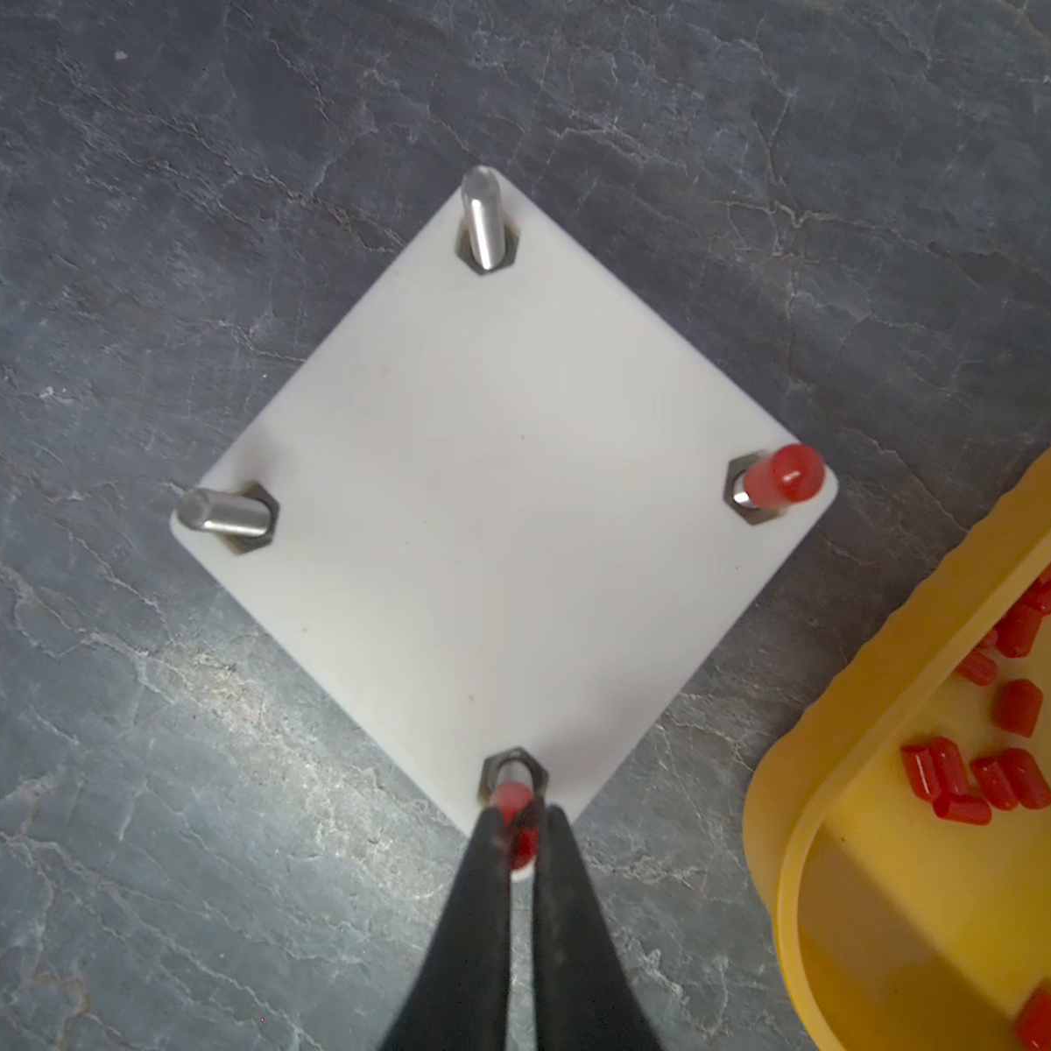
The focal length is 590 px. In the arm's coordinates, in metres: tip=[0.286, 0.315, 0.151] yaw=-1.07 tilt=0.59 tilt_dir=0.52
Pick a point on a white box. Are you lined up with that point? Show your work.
White box: pixel (489, 511)
Going straight down, the gripper lands at: (520, 792)
Gap right in the image: about -0.007 m
Gap up in the image: about 0.054 m
Image right, in the arm's axes = (cos(yaw), sin(yaw)) = (cos(-1.07), sin(-1.07)) = (0.480, -0.877)
Image up, in the arm's axes = (-sin(yaw), cos(yaw)) = (0.877, 0.480)
Move = gap right * image right + gap up * image up = -0.007 * (0.480, -0.877) + 0.054 * (0.877, 0.480) = (0.044, 0.032) m
New position = tip + move = (0.286, 0.315) + (0.044, 0.032) = (0.330, 0.347) m
Distance to move = sqrt(0.044^2 + 0.032^2) = 0.054 m
Lined up (within 0.02 m)? 0.054 >= 0.02, so no
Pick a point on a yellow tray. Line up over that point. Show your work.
Yellow tray: pixel (790, 819)
Going straight down, the gripper lands at: (520, 792)
Gap right in the image: about 0.078 m
Gap up in the image: about -0.022 m
Image right, in the arm's axes = (cos(yaw), sin(yaw)) = (cos(-1.07), sin(-1.07)) = (0.480, -0.877)
Image up, in the arm's axes = (-sin(yaw), cos(yaw)) = (0.877, 0.480)
Move = gap right * image right + gap up * image up = 0.078 * (0.480, -0.877) + (-0.022) * (0.877, 0.480) = (0.018, -0.079) m
New position = tip + move = (0.286, 0.315) + (0.018, -0.079) = (0.304, 0.236) m
Distance to move = sqrt(0.018^2 + (-0.079)^2) = 0.081 m
Lined up before the move (within 0.02 m)? 0.081 >= 0.02, so no
